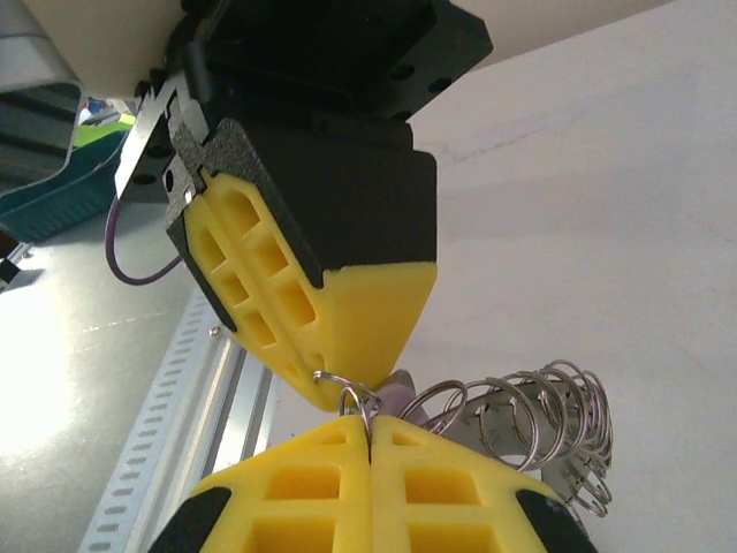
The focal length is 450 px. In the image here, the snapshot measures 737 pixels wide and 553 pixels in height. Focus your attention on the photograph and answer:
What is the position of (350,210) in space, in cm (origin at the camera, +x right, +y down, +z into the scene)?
(-0.3, -1.4, 9.9)

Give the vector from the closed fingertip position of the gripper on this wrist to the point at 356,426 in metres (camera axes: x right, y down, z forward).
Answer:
(-0.003, -0.006, -0.010)

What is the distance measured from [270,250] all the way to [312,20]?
50mm

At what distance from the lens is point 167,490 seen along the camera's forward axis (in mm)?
299

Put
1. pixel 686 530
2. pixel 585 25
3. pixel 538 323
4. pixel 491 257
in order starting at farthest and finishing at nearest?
pixel 585 25 > pixel 491 257 > pixel 538 323 > pixel 686 530

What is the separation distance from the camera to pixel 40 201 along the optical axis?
0.656 m

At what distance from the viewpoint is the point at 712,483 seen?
195mm

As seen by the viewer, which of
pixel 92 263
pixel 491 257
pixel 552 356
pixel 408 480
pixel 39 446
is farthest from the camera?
pixel 92 263

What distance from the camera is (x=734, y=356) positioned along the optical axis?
228mm

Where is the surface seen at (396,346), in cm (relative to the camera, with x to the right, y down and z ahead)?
(0.8, 1.7, 11.2)

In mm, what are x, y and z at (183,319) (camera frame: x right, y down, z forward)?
(-175, 41, 431)

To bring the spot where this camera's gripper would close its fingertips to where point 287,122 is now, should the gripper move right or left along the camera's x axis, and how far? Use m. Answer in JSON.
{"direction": "left", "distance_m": 0.020}

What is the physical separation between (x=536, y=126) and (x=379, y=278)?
40.9cm

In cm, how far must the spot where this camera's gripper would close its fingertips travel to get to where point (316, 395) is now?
2.2

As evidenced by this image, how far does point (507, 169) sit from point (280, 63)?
34.3cm

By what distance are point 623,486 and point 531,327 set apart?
10.2 cm

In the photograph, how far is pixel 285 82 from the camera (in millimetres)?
106

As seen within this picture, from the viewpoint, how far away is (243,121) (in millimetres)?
89

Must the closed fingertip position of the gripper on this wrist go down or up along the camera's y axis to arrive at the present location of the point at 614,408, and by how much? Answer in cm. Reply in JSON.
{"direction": "down", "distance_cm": 3.4}

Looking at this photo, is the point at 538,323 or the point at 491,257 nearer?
the point at 538,323

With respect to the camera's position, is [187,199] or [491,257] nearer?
[187,199]

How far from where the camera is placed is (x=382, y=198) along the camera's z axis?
106 mm

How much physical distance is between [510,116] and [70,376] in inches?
20.16

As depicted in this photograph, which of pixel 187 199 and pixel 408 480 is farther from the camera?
pixel 187 199

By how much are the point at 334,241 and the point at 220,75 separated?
0.139 feet

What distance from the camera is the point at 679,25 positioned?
18.74 inches

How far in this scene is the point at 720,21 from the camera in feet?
1.486
